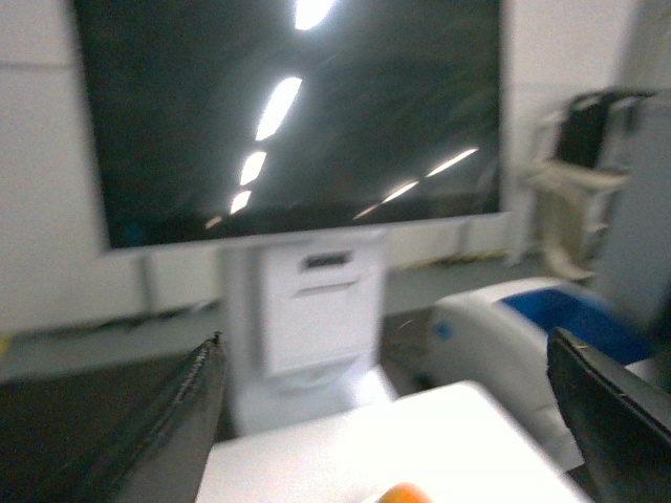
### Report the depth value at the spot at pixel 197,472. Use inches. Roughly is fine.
3 in.

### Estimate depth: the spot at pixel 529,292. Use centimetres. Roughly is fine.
57 cm.

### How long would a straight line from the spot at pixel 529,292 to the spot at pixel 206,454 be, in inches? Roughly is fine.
22 in.

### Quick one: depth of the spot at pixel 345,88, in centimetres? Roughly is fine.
34 cm.

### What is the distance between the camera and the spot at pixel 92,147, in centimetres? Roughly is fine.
28 cm.

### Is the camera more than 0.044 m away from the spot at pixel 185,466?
Yes.

